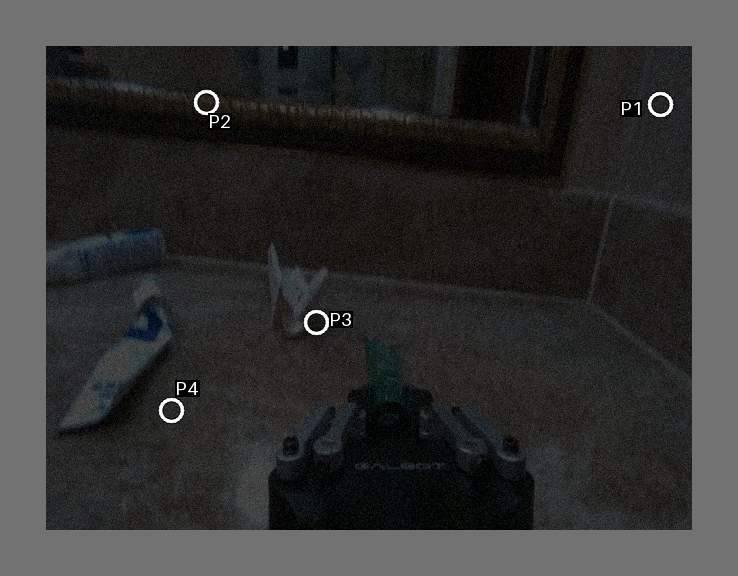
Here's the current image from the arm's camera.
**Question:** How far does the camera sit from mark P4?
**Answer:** approx. 239 millimeters

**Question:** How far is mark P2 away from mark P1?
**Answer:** approx. 584 millimeters

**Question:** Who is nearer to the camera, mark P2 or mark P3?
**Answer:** mark P3

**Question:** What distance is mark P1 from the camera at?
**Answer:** approx. 411 millimeters

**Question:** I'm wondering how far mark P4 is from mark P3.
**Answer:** approx. 159 millimeters

